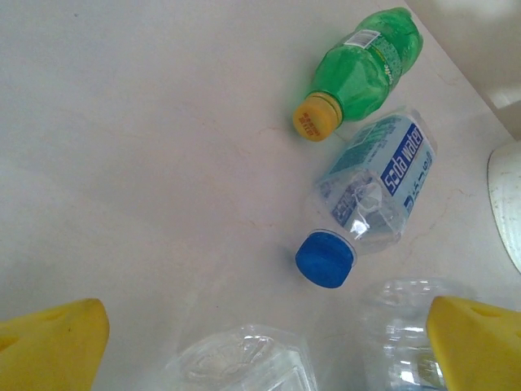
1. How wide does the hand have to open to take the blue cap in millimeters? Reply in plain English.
To grasp the blue cap, the gripper must open about 30 mm.
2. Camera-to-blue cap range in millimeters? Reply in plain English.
Along the camera's viewing axis, the blue cap is 180 mm out.
